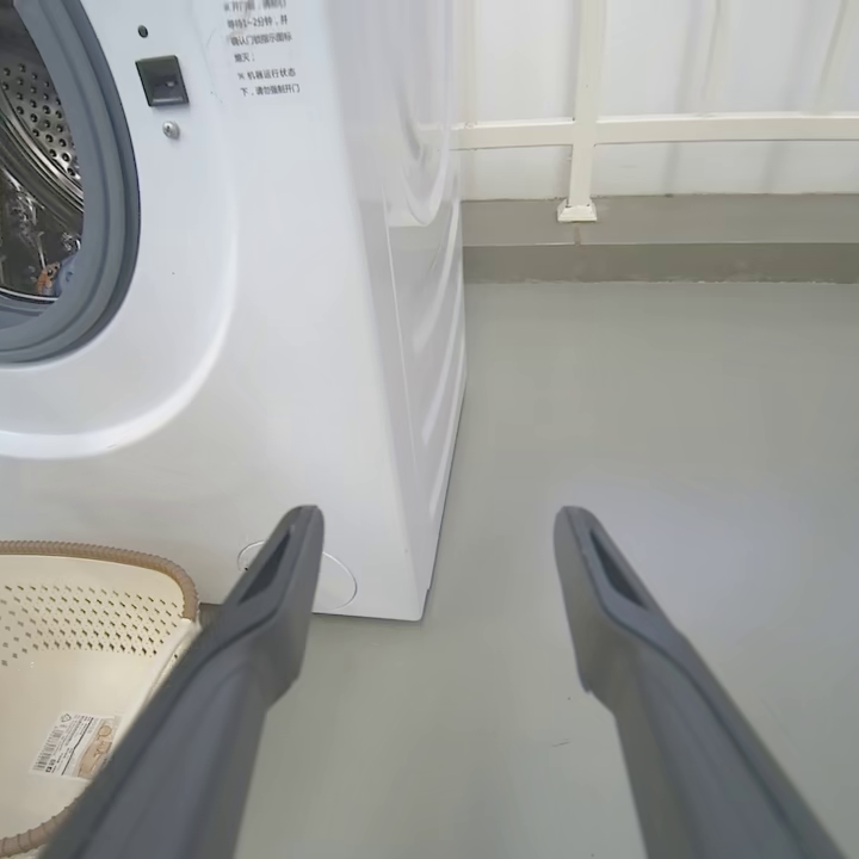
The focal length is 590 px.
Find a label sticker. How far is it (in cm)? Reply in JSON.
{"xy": [72, 755], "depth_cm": 49.8}
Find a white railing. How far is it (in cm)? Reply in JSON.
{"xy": [581, 133], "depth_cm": 99.3}
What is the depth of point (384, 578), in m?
0.514
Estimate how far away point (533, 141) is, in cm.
100.2
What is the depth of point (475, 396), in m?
0.844
